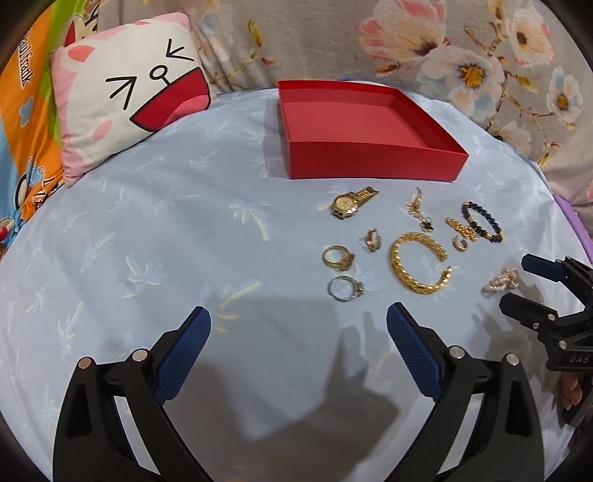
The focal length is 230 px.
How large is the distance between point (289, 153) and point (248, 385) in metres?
0.21

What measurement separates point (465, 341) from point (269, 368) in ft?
0.47

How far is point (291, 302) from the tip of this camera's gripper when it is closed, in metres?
0.02

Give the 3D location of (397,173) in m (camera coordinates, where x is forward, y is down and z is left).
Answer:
(0.248, -0.082, -0.122)

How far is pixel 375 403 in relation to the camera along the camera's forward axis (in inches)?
4.08

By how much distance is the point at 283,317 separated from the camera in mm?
141

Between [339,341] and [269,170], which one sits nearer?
[339,341]

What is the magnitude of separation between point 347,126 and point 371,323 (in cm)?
30.6

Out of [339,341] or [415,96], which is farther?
[415,96]

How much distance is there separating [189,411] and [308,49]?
22.69 inches

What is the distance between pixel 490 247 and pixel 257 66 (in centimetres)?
55.5

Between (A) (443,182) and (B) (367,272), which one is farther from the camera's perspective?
(A) (443,182)

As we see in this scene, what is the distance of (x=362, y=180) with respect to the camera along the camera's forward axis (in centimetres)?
24.9

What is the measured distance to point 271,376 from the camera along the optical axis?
0.12 metres

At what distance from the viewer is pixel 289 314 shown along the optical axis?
14.3cm

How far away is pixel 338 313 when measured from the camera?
0.14 metres

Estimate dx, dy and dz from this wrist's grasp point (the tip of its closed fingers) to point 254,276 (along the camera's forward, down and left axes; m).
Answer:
(0.030, -0.009, 0.030)

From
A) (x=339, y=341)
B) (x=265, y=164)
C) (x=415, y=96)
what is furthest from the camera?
(x=415, y=96)

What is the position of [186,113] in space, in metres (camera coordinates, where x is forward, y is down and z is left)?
(0.358, -0.250, 0.215)

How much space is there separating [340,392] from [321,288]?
7.3 centimetres

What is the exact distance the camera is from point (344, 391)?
0.11 m

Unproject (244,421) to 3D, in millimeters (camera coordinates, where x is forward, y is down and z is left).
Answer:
(95, 100, 29)

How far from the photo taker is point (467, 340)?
4.97 inches

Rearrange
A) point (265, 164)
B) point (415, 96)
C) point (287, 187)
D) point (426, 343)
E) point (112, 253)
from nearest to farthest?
1. point (426, 343)
2. point (112, 253)
3. point (287, 187)
4. point (265, 164)
5. point (415, 96)

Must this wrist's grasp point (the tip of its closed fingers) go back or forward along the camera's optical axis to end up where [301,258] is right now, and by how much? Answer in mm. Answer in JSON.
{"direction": "forward", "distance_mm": 43}

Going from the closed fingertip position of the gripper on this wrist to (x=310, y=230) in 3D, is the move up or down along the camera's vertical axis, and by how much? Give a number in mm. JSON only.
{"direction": "up", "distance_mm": 44}

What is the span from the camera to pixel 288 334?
134 millimetres
